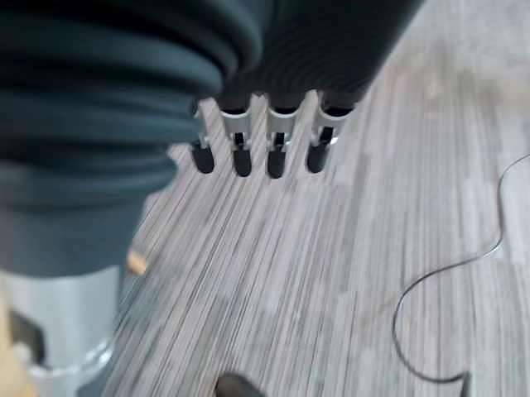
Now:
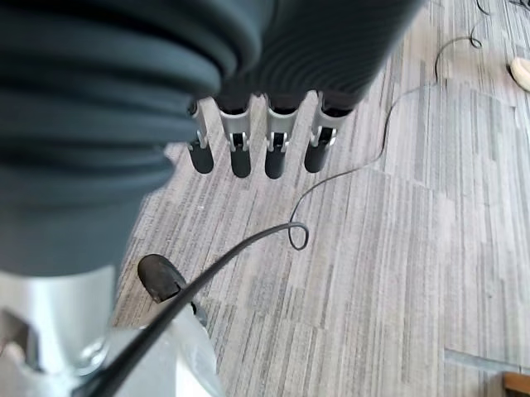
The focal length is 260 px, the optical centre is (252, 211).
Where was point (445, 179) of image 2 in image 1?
out of view
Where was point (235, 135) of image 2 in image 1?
on the gripper
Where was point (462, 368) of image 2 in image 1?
out of view
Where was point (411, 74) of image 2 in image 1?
[515, 140]
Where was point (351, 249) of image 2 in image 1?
[492, 369]
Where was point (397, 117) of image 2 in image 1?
[511, 191]
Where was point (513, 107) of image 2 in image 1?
out of view
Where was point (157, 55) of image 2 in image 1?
on the gripper
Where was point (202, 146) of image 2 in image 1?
on the gripper
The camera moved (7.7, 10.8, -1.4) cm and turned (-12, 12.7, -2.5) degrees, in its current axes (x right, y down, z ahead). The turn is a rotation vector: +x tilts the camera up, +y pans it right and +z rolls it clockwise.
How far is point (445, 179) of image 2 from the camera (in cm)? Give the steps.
Same point in image 1: out of view, so can't triangulate
Estimated depth ≈ 77.8 cm
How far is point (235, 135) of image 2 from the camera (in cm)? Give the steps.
Same point in image 1: it moves with the camera, so can't triangulate
Estimated depth ≈ 15.8 cm
